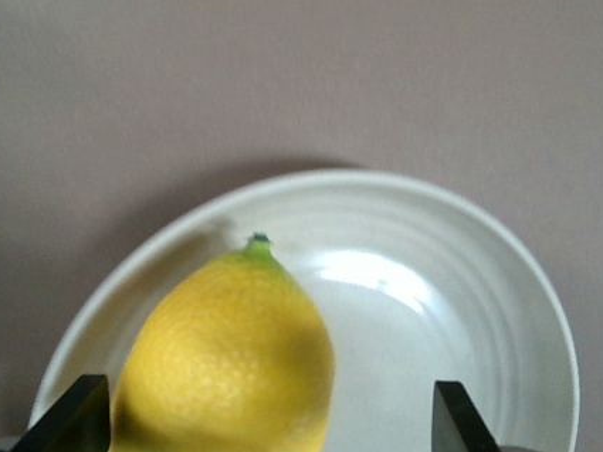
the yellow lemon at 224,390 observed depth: 136 millimeters
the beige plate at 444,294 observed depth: 202 millimeters
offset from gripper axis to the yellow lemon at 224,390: 10 millimeters to the left; 17 millimeters up
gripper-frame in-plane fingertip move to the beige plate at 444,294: 61 millimeters to the right; 24 millimeters up
